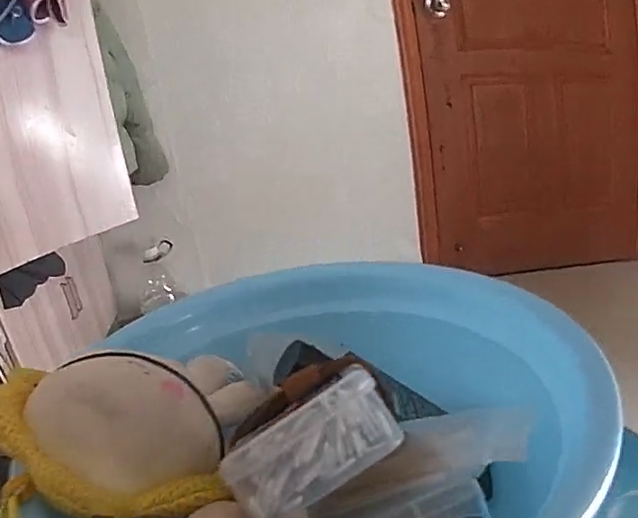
- Depth to pixel (325,41), please. Answer in cm.
- 151 centimeters, roughly.
- Depth to pixel (246,134), please. Answer in cm.
- 158 centimeters, roughly.
- Depth to pixel (381,219), please. Answer in cm.
- 172 centimeters, roughly.
